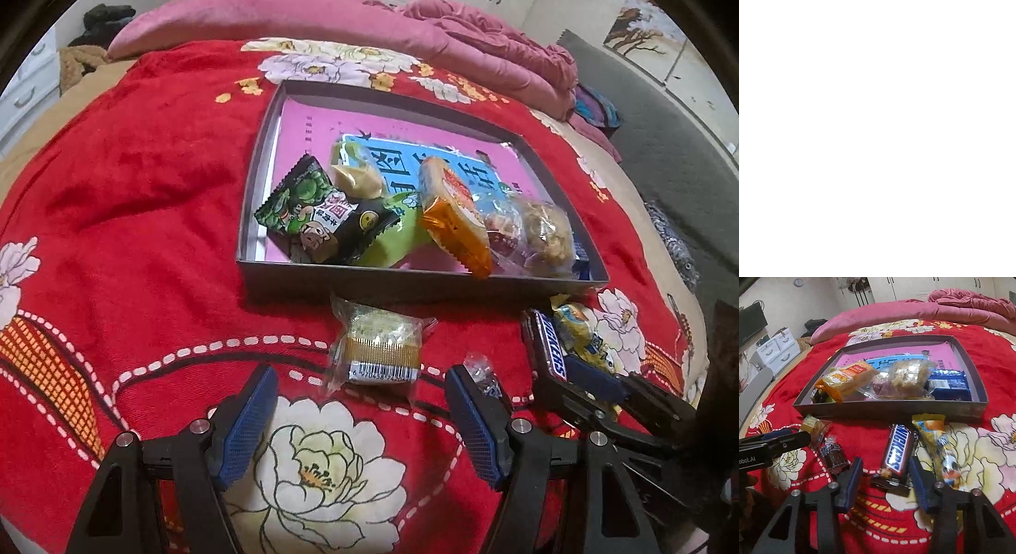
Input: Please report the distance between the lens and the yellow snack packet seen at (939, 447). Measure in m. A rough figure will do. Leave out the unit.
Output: 0.10
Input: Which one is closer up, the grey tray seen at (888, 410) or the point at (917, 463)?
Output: point at (917, 463)
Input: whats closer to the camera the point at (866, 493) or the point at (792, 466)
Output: point at (866, 493)
